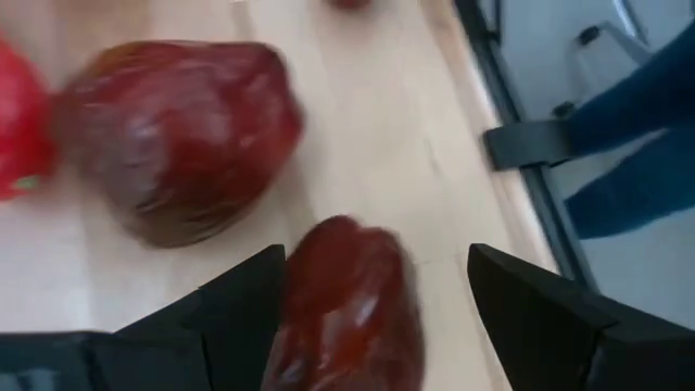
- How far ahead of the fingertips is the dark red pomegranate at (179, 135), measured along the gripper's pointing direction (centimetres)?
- Roughly 1.8 cm ahead of the tips.
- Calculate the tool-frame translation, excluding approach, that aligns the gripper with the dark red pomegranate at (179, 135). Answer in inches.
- Move 2.6 in to the left and 1.4 in up.
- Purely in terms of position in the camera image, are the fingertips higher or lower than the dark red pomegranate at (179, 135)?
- The fingertips are lower in the camera image.
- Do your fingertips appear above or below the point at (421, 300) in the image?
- In the image, the fingertips are above the point at (421, 300).
